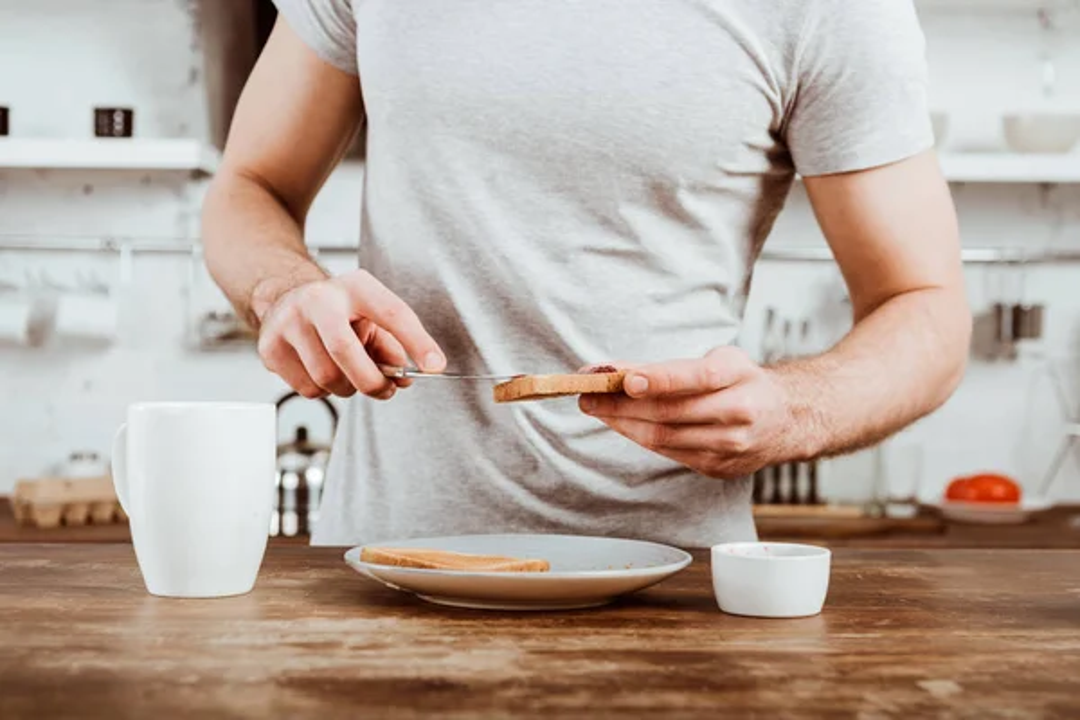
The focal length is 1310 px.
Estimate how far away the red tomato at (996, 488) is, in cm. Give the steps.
Edges: (972, 488), (1021, 488)
Physical span ≈ 10.1 cm
Apparent span = 1021 − 972 = 49 px
Distance = focal length × physical span ÷ apparent span = 1310 × 10.1 ÷ 49 = 270.0 cm
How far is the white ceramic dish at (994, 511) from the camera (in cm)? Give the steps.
Edges: (934, 505), (1054, 504)
Physical span ≈ 24.1 cm
Apparent span = √((1054 − 934)² + (505 − 504)²) = 120 px
Distance = focal length × physical span ÷ apparent span = 1310 × 24.1 ÷ 120 = 263.1 cm
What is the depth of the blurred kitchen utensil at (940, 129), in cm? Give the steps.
Edges: (935, 111), (940, 147)
Physical span ≈ 8.0 cm
Apparent span = √((940 − 935)² + (147 − 111)²) = 36 px
Distance = focal length × physical span ÷ apparent span = 1310 × 8.0 ÷ 36 = 291.1 cm
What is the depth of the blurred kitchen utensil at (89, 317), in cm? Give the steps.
Edges: (54, 317), (117, 317)
Physical span ≈ 13.3 cm
Apparent span = 117 − 54 = 63 px
Distance = focal length × physical span ÷ apparent span = 1310 × 13.3 ÷ 63 = 276.6 cm
